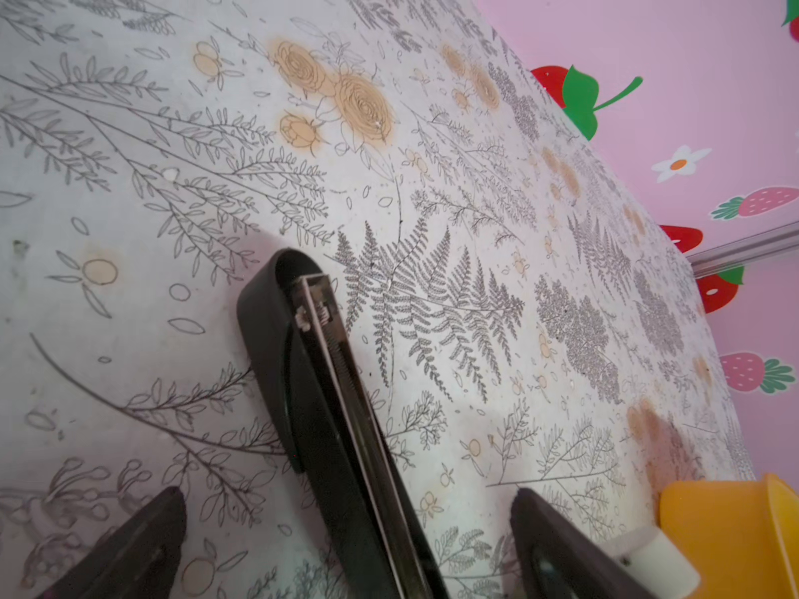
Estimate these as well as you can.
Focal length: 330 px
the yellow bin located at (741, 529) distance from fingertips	31 centimeters
